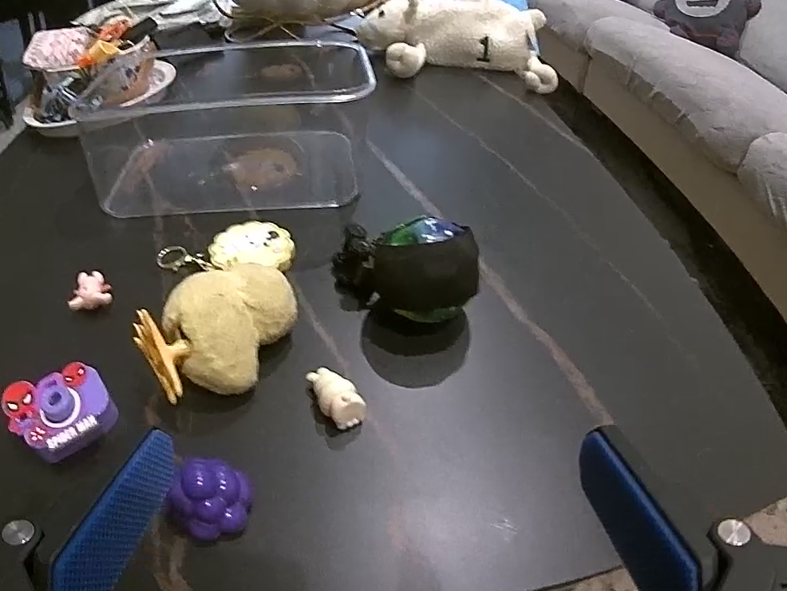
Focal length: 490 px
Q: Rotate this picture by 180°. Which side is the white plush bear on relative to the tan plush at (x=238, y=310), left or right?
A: left
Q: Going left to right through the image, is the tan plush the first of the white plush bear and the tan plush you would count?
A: yes
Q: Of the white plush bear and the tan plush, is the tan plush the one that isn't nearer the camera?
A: no
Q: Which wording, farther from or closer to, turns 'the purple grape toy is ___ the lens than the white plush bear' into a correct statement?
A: closer to
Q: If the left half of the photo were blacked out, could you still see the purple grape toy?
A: no
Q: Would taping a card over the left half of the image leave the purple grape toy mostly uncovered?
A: no
